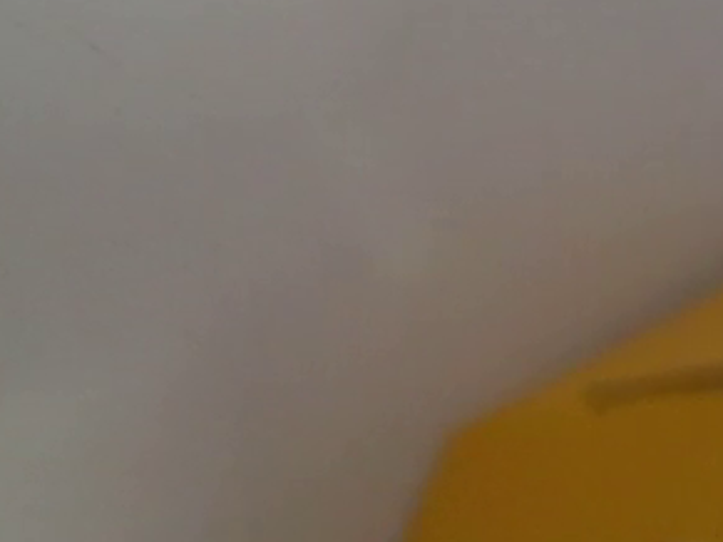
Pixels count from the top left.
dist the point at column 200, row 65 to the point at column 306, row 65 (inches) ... 1
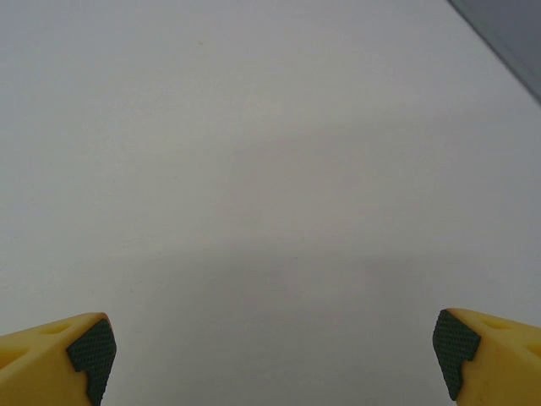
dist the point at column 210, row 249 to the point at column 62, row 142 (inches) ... 5
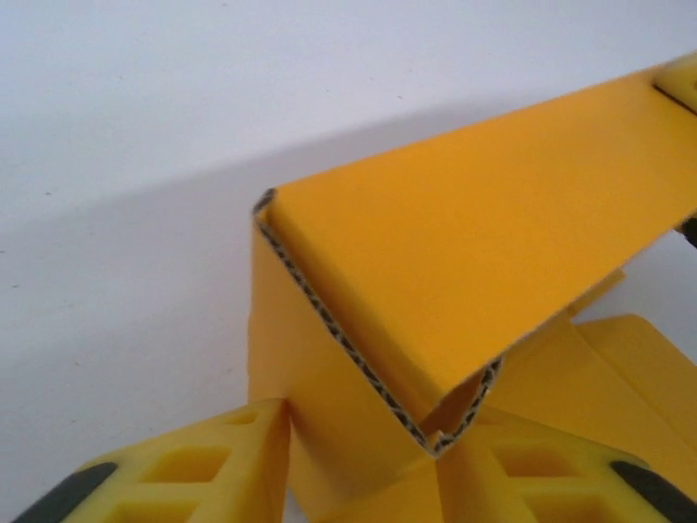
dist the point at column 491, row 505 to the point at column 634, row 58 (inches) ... 18
